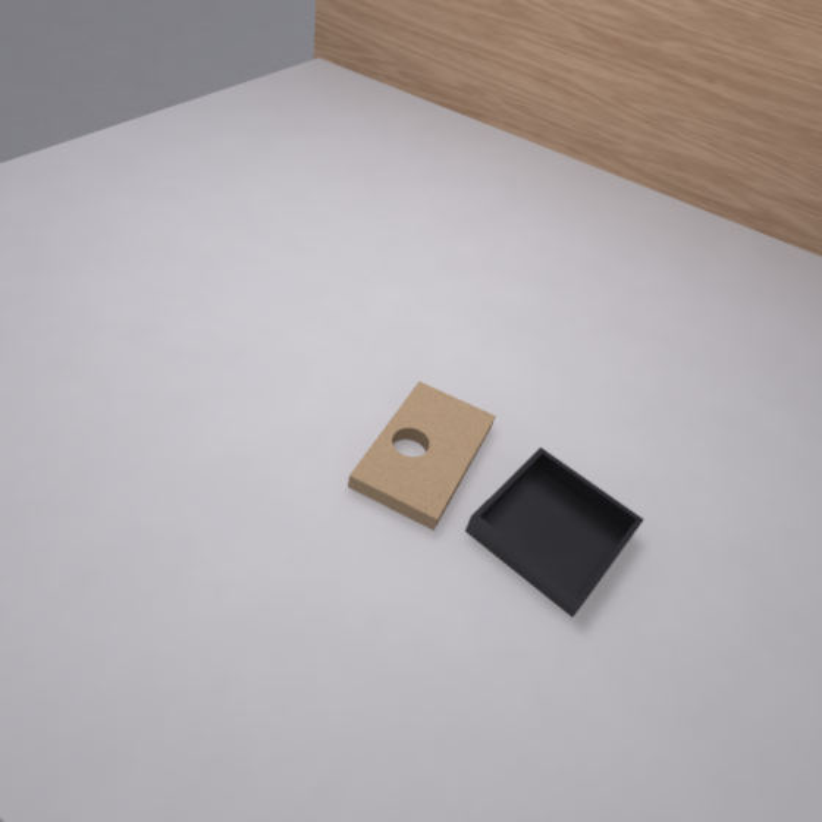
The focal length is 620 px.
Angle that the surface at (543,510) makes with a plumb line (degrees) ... 90
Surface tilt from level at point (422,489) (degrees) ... 0
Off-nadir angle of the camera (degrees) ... 44
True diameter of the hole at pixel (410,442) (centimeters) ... 3
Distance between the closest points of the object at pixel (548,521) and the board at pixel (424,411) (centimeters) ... 2
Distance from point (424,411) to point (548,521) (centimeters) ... 14
